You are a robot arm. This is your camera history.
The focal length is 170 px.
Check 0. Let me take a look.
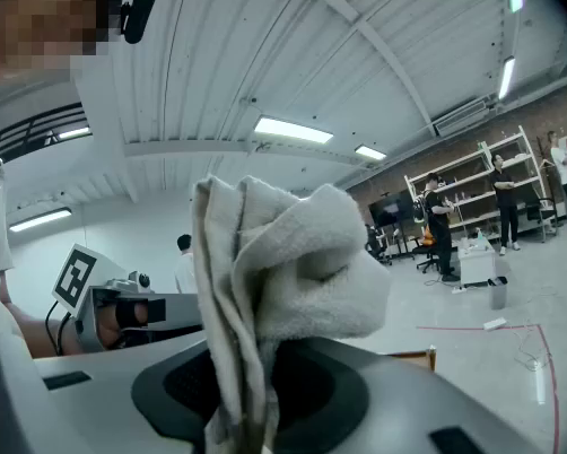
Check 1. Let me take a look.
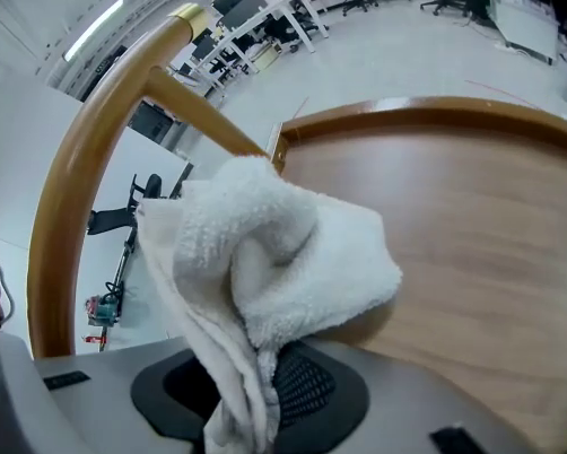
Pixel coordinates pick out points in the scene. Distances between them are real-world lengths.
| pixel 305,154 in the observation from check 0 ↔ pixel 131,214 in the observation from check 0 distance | 3.27 meters. |
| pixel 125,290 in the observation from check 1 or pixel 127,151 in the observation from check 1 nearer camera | Pixel 127,151 in the observation from check 1. |
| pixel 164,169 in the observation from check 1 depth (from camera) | 1.85 meters. |
